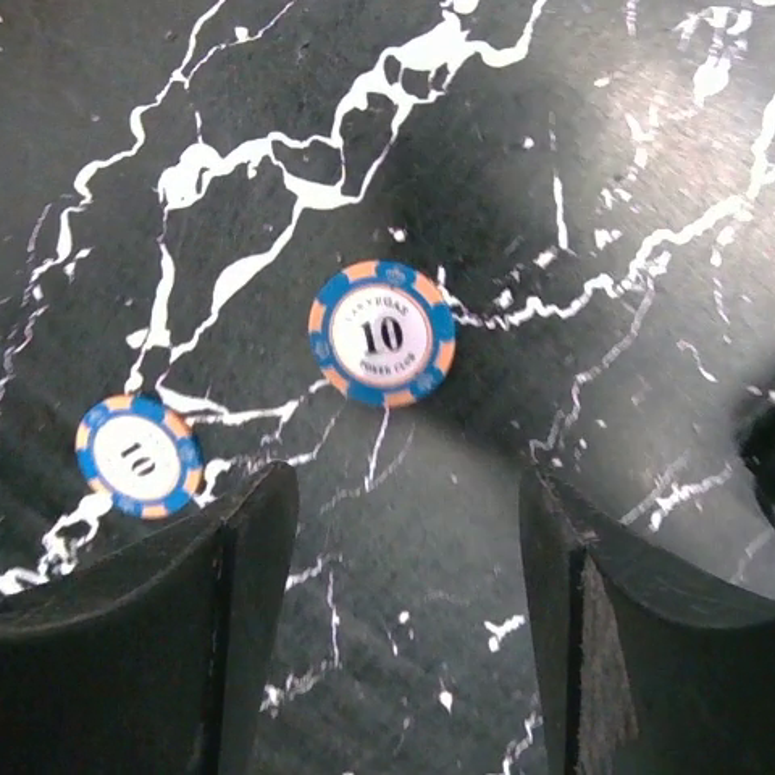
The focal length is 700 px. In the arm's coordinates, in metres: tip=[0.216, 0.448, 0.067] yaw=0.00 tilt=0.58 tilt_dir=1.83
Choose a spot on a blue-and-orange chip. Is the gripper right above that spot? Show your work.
Blue-and-orange chip: at (381, 335)
Going straight down, the gripper lands at: (439, 403)
Offset right in the image ≈ -0.015 m
Offset up in the image ≈ 0.020 m
Image right, in the arm's axes = (cos(yaw), sin(yaw)) = (cos(0.00), sin(0.00)) = (1.000, 0.000)
Image up, in the arm's axes = (-sin(yaw), cos(yaw)) = (0.000, 1.000)
Move = offset right × image right + offset up × image up = -0.015 × (1.000, 0.000) + 0.020 × (0.000, 1.000) = (-0.015, 0.020) m
New position = tip + move = (0.216, 0.448) + (-0.015, 0.020) = (0.201, 0.468) m
Distance to move = √((-0.015)² + 0.020²) = 0.025 m
Lined up (within 0.02 m)? 0.025 ≥ 0.02, so no
